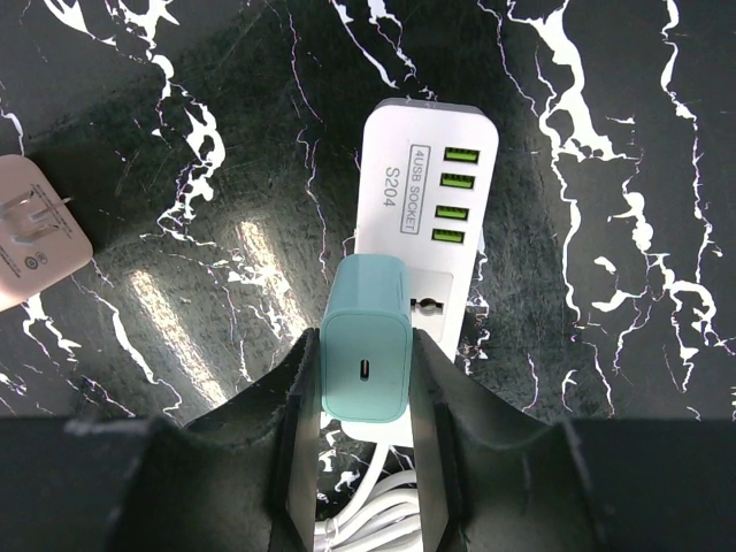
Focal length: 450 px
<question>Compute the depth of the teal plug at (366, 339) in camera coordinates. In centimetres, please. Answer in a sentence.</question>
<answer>I'd say 13.3cm.</answer>
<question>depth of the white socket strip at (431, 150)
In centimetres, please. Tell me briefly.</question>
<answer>Depth: 16.2cm.</answer>
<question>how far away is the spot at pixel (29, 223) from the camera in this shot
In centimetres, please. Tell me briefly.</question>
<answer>Approximately 19.3cm.</answer>
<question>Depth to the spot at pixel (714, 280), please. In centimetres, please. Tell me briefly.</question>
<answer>Approximately 20.5cm.</answer>
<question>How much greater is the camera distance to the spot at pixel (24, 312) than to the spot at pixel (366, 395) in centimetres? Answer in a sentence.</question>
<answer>The gap is 10.9cm.</answer>
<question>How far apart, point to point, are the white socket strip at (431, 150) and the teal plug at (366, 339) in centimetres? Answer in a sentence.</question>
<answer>It's about 7.5cm.</answer>
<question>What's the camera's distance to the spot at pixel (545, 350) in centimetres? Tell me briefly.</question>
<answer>Depth: 22.9cm.</answer>
